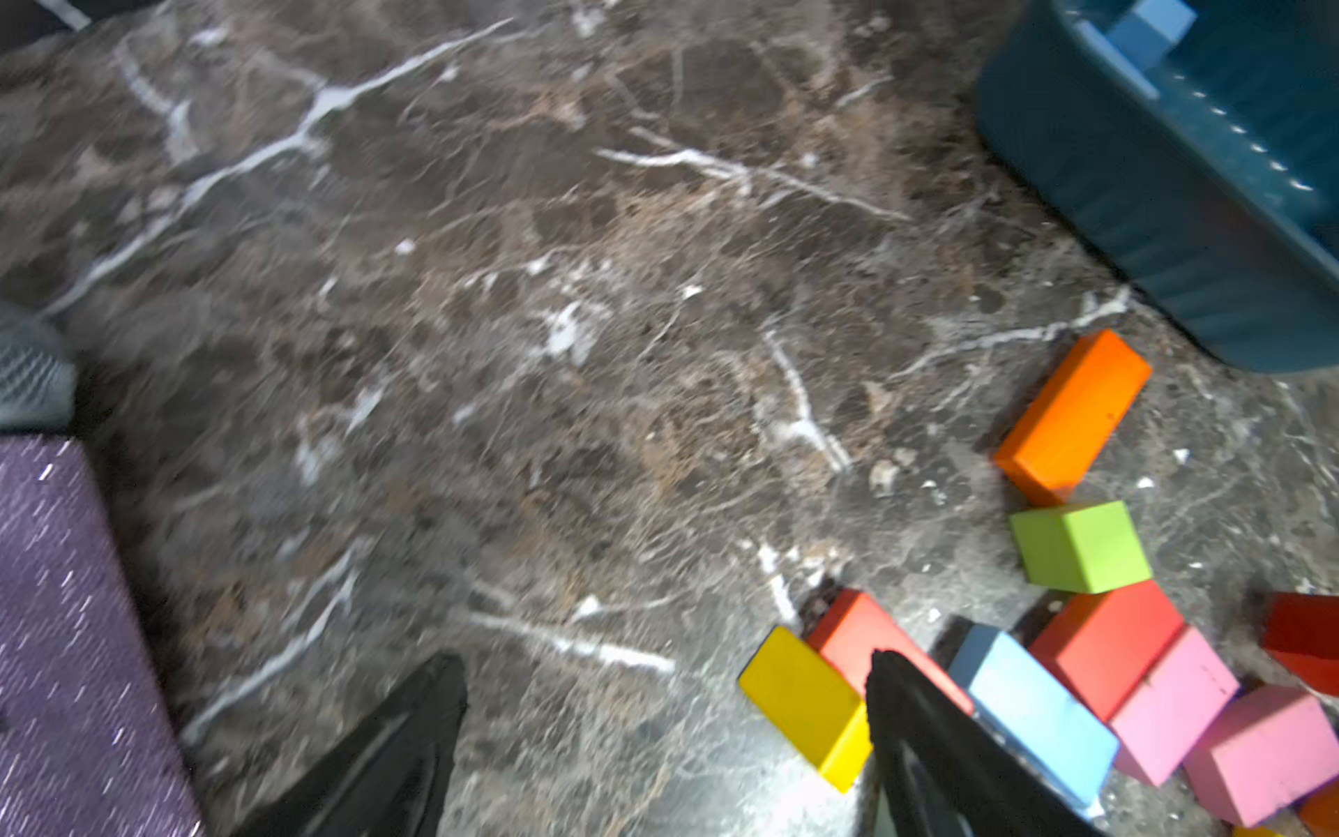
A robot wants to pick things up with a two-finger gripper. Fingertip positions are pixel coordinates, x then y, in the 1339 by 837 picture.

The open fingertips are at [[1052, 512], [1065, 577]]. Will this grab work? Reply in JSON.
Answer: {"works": false, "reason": "too_narrow"}

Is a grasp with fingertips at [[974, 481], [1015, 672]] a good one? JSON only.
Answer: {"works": false, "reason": "misses"}

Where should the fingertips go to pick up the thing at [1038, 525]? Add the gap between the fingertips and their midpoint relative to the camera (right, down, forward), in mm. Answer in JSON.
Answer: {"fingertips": [[1041, 456], [1077, 640]], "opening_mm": 75, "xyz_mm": [181, 59, 212]}

